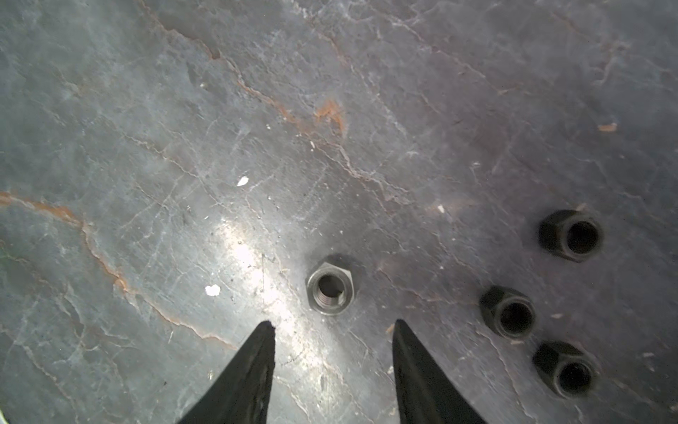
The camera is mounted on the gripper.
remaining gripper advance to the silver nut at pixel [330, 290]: 3cm
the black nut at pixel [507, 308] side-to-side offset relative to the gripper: right 9cm
